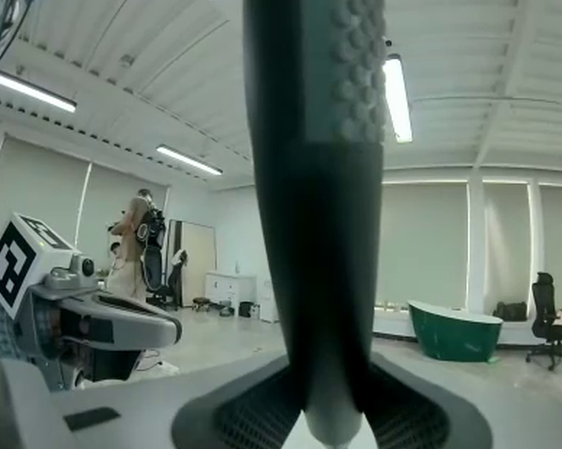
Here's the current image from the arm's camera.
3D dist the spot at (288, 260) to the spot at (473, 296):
4.20 m
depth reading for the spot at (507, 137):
2.09 m
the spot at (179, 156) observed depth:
3.77 m
